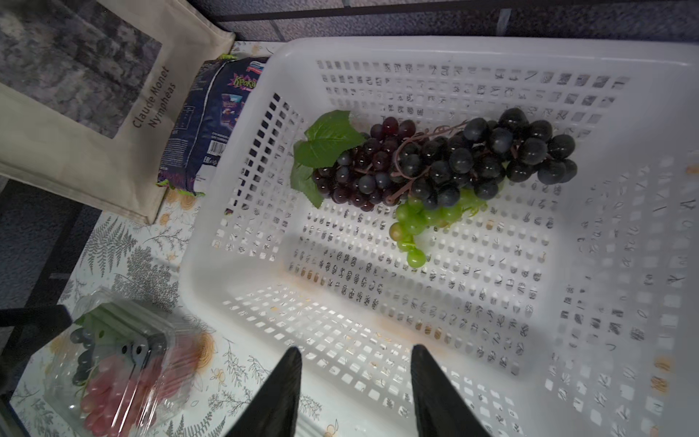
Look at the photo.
> Edge to edge, how wide is the green leaf at (x=331, y=135)?
(A) 22.5 cm
(B) 41.0 cm
(C) 12.3 cm
(D) 6.8 cm
(D)
> Tell me how far into the scene the dark blue snack packet sits, measured from the camera.
(A) 66.0 cm
(B) 9.5 cm
(C) 18.1 cm
(D) 34.6 cm
(D)
> Estimate the distance between the camera and the container at (x=549, y=302).
(A) 21.2 cm
(B) 10.1 cm
(A)
> Tell me the distance from the viewpoint to the green leaf at (x=331, y=135).
(A) 43.1 cm
(B) 26.1 cm
(C) 71.0 cm
(D) 117.1 cm
(B)
